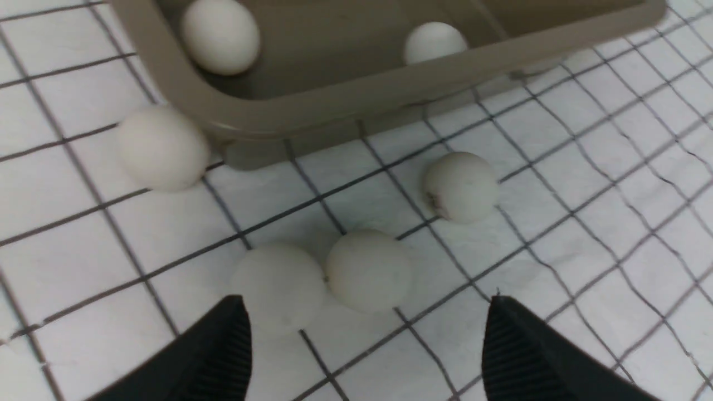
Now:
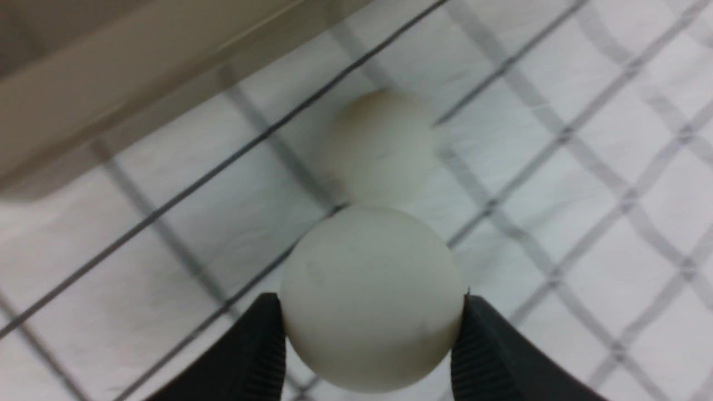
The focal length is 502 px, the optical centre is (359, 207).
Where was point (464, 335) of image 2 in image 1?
on the gripper
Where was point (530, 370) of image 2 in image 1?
on the gripper
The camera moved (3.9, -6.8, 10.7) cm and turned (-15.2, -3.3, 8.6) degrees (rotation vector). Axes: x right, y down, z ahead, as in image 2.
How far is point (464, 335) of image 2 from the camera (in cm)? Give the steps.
In image 1: it moves with the camera, so can't triangulate
Depth by eye ≈ 10.6 cm
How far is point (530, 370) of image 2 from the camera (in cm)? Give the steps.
In image 1: it moves with the camera, so can't triangulate
Depth by eye ≈ 8.3 cm
